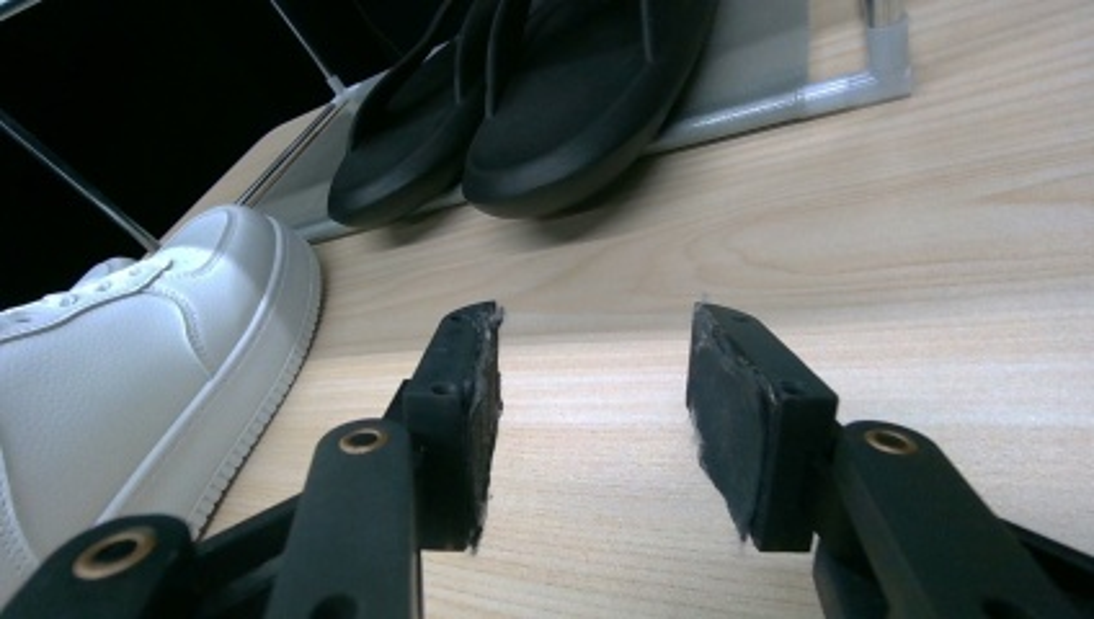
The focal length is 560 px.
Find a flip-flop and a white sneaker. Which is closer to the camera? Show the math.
Flip-flop: at (594, 58), depth ≈ 25.3 cm
White sneaker: at (153, 357), depth ≈ 21.3 cm
Depths: 21.3 < 25.3
Answer: white sneaker
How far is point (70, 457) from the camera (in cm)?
18.0
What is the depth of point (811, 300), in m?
0.155
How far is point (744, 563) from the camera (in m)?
0.119
